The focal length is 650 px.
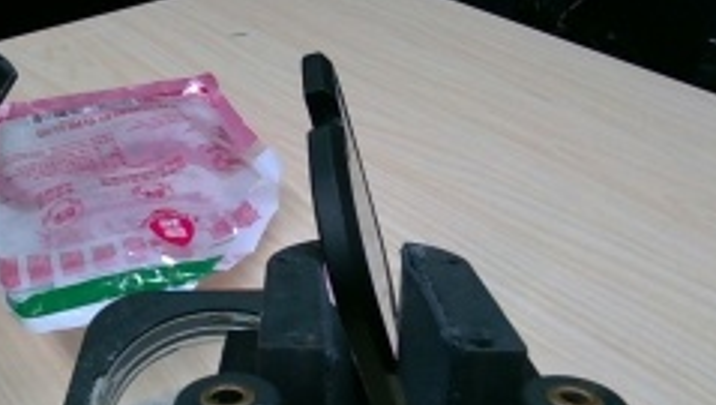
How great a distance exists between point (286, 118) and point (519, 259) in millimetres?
187

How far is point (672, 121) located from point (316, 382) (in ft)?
1.561

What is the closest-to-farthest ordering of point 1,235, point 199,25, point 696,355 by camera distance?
point 1,235 → point 696,355 → point 199,25

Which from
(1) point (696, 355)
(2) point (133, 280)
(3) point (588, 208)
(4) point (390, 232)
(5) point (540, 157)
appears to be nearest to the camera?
(2) point (133, 280)

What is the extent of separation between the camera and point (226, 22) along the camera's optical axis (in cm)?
57.1

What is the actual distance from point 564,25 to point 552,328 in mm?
1880

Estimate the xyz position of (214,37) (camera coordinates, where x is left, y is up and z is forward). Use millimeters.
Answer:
(120, 136, 545)

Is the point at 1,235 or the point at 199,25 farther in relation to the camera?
the point at 199,25

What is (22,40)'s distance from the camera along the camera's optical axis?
0.516m

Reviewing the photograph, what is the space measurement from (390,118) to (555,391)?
0.391m

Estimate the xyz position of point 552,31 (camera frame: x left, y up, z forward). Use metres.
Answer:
(-0.562, 0.494, 1.995)

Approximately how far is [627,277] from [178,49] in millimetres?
369

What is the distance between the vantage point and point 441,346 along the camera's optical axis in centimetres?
7.7

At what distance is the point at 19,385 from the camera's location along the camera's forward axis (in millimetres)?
251

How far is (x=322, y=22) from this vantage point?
0.586 meters

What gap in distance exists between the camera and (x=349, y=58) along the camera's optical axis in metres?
0.528

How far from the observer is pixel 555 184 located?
1.328 feet

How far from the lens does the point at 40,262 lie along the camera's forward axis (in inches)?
10.14

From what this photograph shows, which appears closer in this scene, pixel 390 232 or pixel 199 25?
pixel 390 232

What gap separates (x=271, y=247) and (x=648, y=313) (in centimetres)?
18.6

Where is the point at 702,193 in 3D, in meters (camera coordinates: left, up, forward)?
(-0.206, 0.004, 0.411)

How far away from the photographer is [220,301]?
18.7 centimetres

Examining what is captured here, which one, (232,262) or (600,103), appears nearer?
(232,262)
